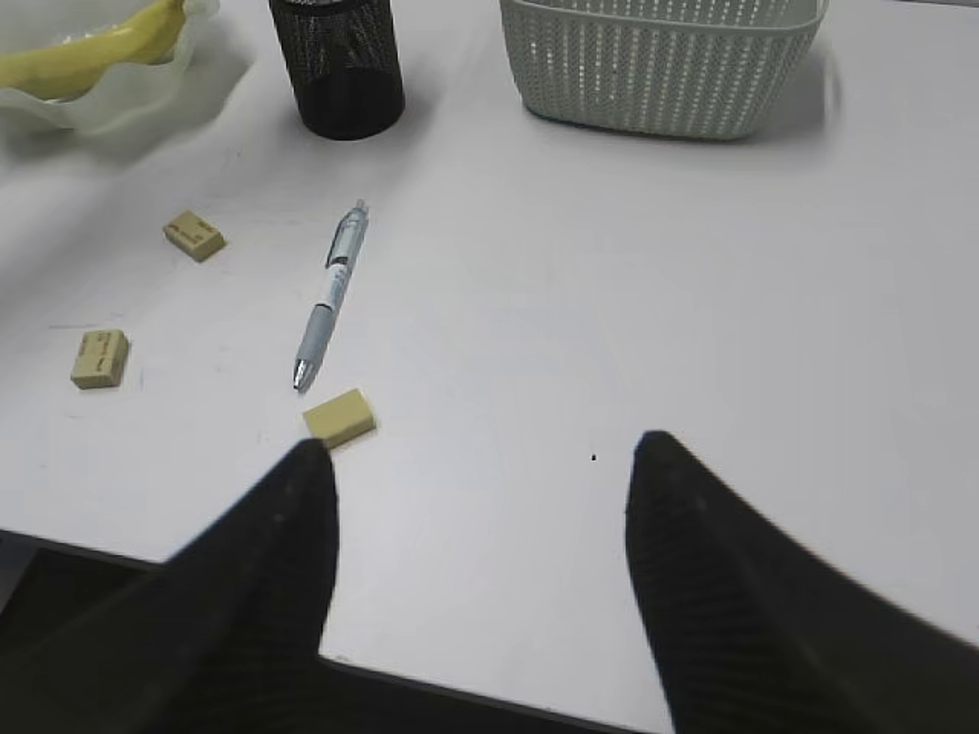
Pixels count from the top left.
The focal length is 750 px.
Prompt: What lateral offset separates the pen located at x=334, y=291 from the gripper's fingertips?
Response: 79 millimeters left

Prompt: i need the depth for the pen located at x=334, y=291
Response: roughly 422 millimeters

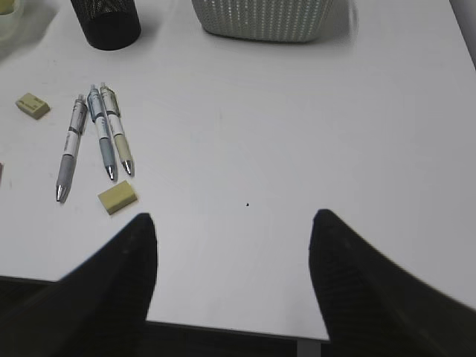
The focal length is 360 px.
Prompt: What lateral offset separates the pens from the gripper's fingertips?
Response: 137 millimeters left

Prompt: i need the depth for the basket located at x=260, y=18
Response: roughly 450 millimeters

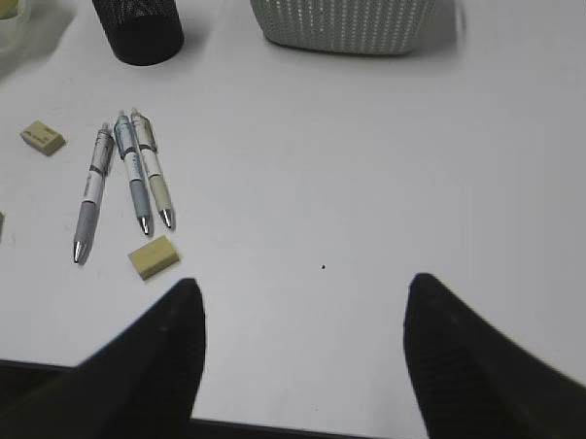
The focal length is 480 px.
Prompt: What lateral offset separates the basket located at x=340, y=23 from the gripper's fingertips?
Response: 38 millimeters right

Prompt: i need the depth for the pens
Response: roughly 390 millimeters

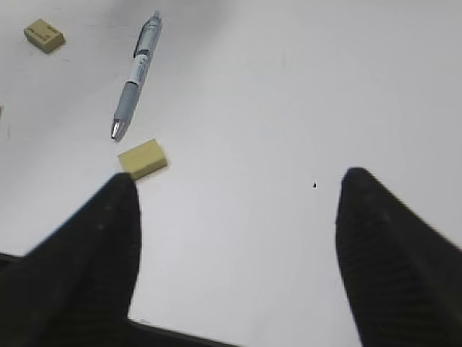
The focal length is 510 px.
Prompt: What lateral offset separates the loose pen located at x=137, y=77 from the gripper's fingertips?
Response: 80 millimeters left

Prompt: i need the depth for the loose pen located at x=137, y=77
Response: roughly 418 millimeters

